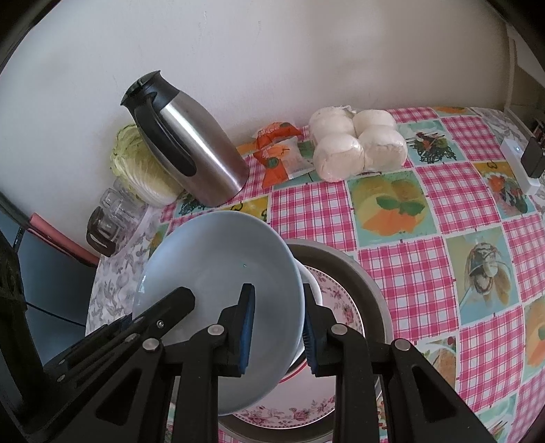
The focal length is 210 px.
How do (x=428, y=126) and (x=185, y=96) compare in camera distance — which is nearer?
(x=185, y=96)

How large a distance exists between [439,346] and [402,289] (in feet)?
0.29

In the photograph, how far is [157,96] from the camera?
9.26 inches

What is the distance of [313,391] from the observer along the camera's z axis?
0.505 feet

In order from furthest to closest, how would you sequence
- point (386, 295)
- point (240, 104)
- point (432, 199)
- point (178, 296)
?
point (240, 104)
point (432, 199)
point (386, 295)
point (178, 296)

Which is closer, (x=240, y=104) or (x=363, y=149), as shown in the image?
(x=363, y=149)

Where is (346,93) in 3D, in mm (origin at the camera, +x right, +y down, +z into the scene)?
(159, -280, 380)

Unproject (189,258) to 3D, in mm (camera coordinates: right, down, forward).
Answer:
(-61, 27, 146)

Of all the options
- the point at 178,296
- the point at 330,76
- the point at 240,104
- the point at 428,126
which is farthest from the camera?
the point at 240,104

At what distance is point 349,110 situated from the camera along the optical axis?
0.992ft

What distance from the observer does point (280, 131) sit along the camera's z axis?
38.0 centimetres

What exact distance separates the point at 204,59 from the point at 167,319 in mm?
449

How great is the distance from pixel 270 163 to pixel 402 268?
25.1cm

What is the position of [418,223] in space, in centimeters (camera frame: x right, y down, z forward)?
(19.3, -0.1, 23.4)

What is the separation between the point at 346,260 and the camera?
201 millimetres

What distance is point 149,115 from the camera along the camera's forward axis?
0.21 metres

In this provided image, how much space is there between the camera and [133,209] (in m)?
0.47

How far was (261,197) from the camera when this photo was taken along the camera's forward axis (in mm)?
364

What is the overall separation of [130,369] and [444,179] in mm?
387

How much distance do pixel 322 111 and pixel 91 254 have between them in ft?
5.76

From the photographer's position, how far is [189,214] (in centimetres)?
42.8

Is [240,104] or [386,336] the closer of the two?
[386,336]
